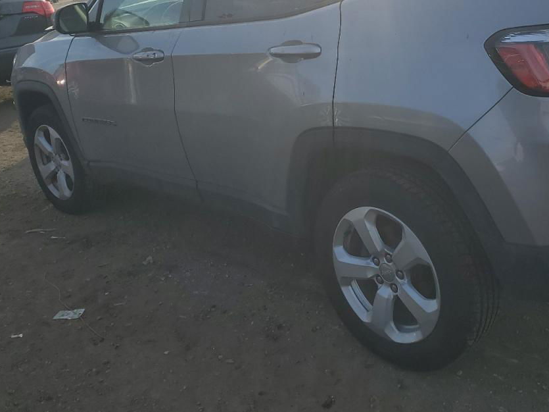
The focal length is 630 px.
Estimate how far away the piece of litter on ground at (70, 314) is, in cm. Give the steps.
Edges: (53, 316), (83, 313)
Real span ≈ 15.4 cm
Span in the image = √((83 - 53)² + (316 - 313)²) = 30 px
Depth = focal length · real span / span in the image = 630 · 15.4 / 30 = 323.4 cm
